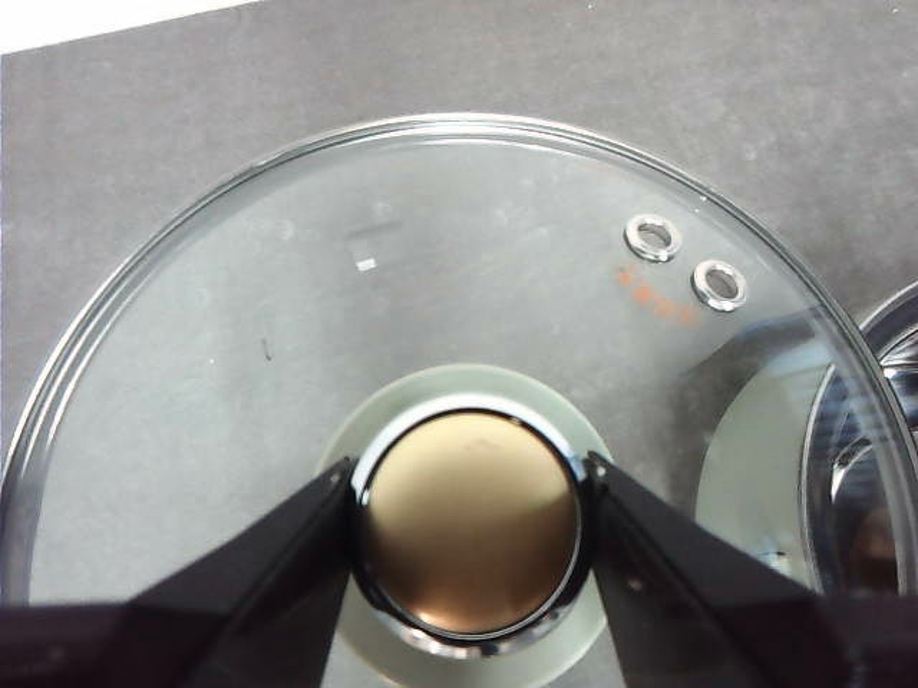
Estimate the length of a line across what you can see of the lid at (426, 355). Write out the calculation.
Real span ≈ 22.0 cm
Edges: (51, 360), (868, 350)
Apparent span = √((868 − 51)² + (360 − 350)²) = 817 px
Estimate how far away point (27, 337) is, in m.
0.42
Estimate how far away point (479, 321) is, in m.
0.42
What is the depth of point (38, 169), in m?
0.46
